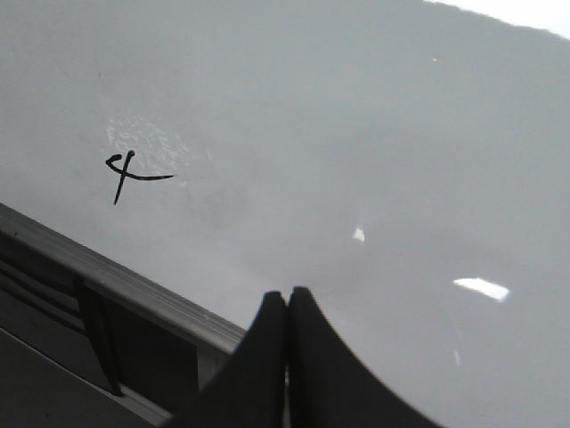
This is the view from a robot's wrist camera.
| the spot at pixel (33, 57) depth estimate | 33.5 cm |
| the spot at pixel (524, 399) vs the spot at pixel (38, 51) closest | the spot at pixel (524, 399) |
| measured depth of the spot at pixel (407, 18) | 25.4 cm |
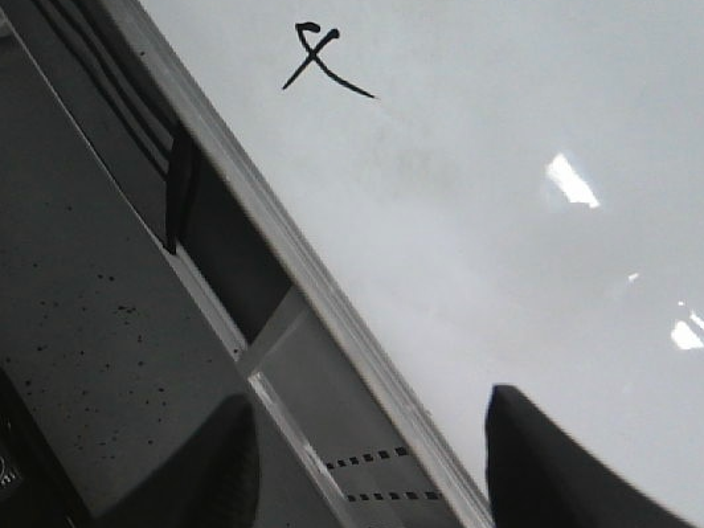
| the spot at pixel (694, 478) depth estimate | 27.7 cm |
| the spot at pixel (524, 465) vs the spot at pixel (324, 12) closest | the spot at pixel (524, 465) |
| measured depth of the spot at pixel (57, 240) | 114.7 cm |
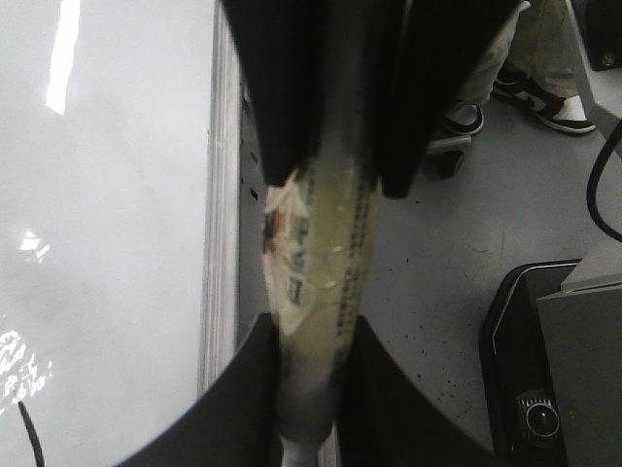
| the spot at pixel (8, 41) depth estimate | 22.4 cm |
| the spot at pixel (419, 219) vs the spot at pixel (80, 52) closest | the spot at pixel (80, 52) |
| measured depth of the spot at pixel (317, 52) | 7.9 cm |
